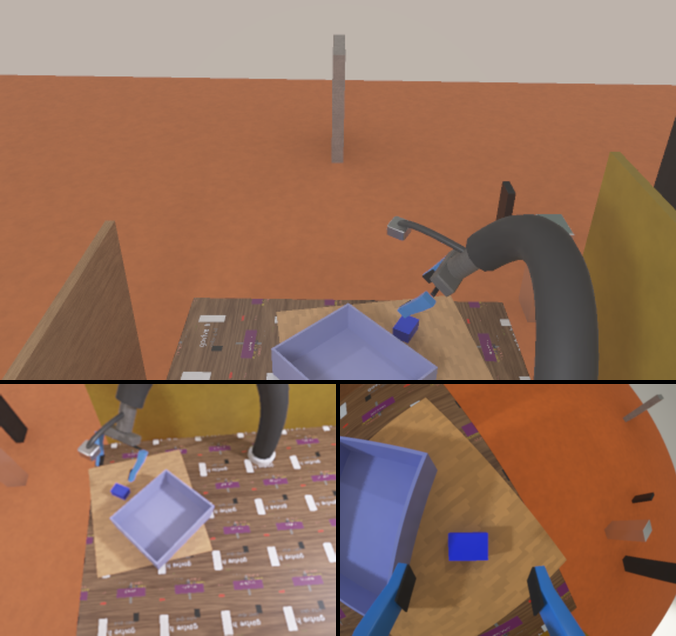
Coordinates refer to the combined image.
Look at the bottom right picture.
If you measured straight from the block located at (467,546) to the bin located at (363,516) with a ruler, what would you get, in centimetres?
19 cm.
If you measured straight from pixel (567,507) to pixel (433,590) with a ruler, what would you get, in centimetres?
128 cm.
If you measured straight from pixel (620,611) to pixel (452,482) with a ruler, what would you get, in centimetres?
245 cm.
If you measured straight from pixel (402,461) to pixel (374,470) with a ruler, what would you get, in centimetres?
6 cm.
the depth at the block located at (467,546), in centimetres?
20 cm.
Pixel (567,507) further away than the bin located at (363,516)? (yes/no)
Yes.
